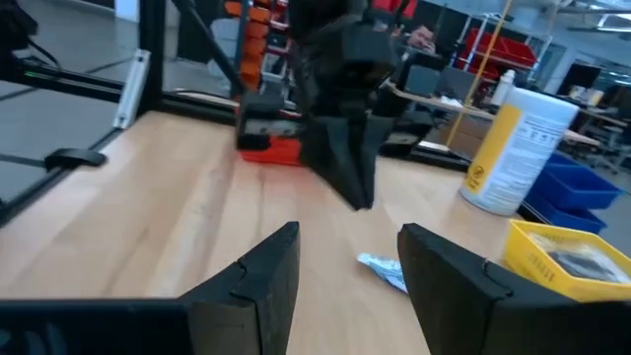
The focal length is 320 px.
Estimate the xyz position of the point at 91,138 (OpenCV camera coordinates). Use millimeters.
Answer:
(-348, -65, 488)

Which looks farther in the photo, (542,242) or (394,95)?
(394,95)

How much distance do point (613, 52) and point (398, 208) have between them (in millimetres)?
6037

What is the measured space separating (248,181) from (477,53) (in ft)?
15.08

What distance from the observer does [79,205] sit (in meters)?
0.33

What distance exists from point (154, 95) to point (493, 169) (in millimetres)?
627

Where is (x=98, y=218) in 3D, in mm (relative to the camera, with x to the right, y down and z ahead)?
(-223, 38, 324)

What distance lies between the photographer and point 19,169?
1.240 feet

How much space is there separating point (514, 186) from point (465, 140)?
1725 millimetres

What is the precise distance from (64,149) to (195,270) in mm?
266

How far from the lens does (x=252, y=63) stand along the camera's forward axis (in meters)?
2.37

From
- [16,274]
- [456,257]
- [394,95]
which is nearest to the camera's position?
[456,257]

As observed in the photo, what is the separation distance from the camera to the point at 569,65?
4682 millimetres

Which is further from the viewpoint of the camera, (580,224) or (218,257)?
(580,224)

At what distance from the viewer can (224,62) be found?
1.915 ft

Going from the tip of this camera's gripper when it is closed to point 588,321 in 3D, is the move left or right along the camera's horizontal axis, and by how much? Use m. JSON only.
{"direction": "right", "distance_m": 0.023}

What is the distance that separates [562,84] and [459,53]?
1.79m

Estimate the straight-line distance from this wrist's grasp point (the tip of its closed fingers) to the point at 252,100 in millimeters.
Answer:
162

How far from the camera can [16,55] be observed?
56.1cm

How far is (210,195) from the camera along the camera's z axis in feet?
1.34

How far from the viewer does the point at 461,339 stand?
0.07m

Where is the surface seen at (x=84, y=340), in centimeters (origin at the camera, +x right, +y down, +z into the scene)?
(-2.7, 1.8, 3.6)

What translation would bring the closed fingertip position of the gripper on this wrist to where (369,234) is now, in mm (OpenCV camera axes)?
(58, 52, 315)

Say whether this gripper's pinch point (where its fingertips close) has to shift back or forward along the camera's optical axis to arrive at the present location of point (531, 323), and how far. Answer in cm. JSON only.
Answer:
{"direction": "back", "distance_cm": 6.0}

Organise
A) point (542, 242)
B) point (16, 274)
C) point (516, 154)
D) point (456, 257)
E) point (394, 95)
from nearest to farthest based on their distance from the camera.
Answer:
point (456, 257) → point (16, 274) → point (542, 242) → point (516, 154) → point (394, 95)

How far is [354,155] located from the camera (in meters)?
0.26
